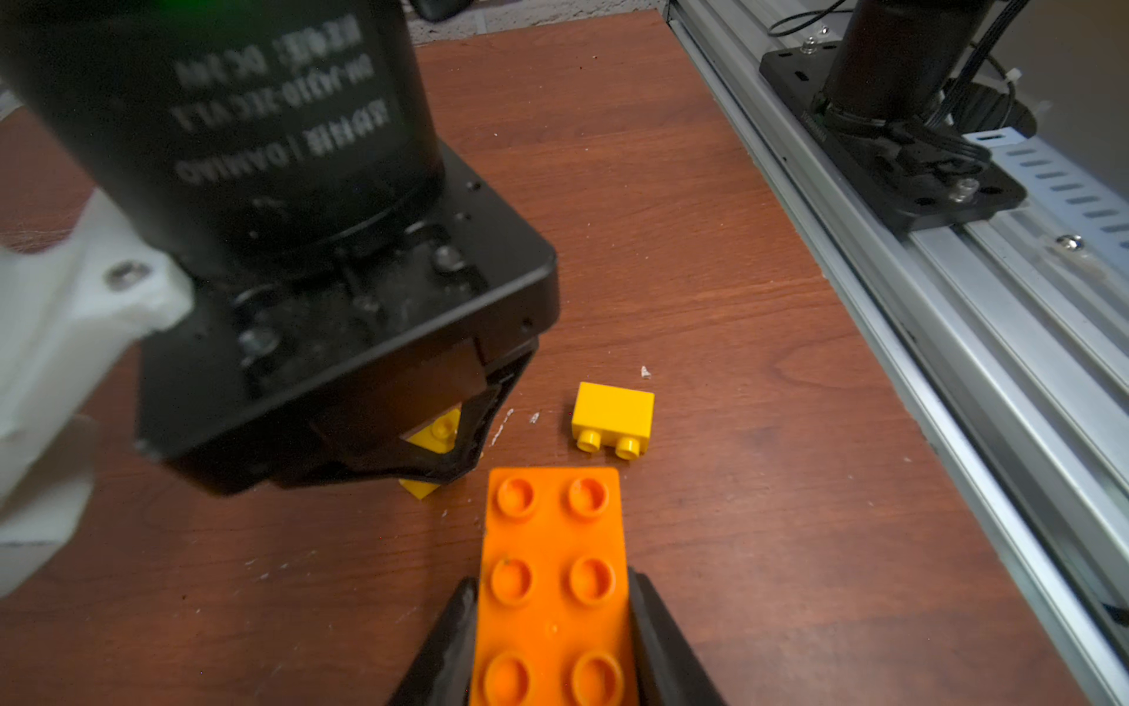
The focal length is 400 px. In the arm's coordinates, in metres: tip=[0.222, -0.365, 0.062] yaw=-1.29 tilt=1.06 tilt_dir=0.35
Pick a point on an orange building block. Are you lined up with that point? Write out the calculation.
Orange building block: pixel (550, 526)
Spot straight below the gripper: (556, 587)
Offset right in the image ≈ 0.001 m
Offset up in the image ≈ 0.009 m
Image right, in the arm's axes = (cos(yaw), sin(yaw)) = (cos(-1.29), sin(-1.29)) = (0.277, -0.961)
Image up, in the arm's axes = (-sin(yaw), cos(yaw)) = (0.961, 0.277)
Move = offset right × image right + offset up × image up = 0.001 × (0.277, -0.961) + 0.009 × (0.961, 0.277) = (0.009, 0.002) m
New position = tip + move = (0.222, -0.365) + (0.009, 0.002) = (0.231, -0.363) m
Length of the move = √(0.009² + 0.002²) = 0.009 m
Lined up (within 0.02 m)? 0.009 < 0.02, so yes
